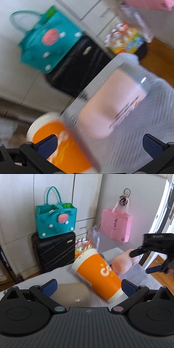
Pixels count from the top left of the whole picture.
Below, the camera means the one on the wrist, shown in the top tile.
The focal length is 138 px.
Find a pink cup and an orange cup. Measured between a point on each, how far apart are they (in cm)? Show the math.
Pink cup: at (112, 109), depth ≈ 18.3 cm
Orange cup: at (65, 153), depth ≈ 19.5 cm
Difference across the image ≈ 9.7 cm
Depth difference = 19.5 − 18.3 = 1.2 cm
Straight-line distance = √(difference across the image² + depth difference²) = √(9.7² + 1.2²) = 9.8 cm
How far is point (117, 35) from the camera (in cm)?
92.0
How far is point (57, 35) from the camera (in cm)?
54.8
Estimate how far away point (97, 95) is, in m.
0.191
